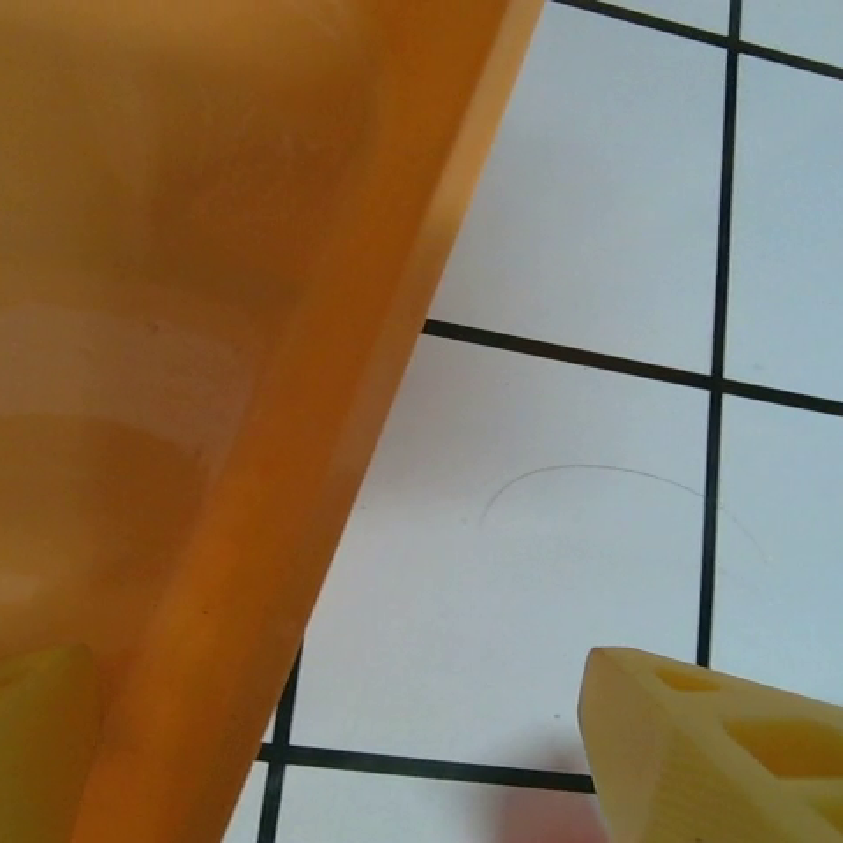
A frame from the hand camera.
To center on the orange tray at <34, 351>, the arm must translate left.
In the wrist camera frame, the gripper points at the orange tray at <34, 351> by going up.
